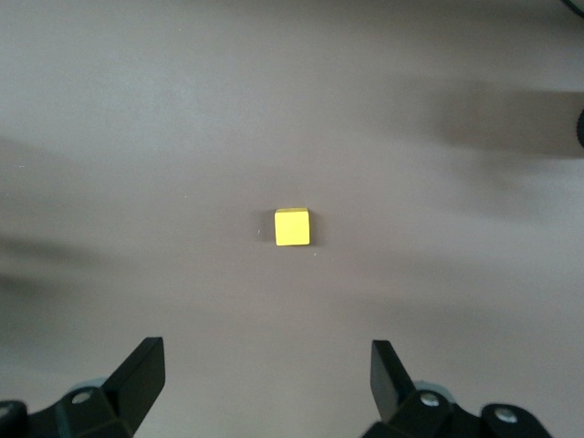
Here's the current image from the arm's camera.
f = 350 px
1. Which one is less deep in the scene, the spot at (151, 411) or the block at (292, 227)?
block at (292, 227)
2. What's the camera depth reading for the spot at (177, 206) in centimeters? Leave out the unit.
57.7
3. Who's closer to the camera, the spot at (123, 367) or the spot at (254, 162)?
spot at (123, 367)
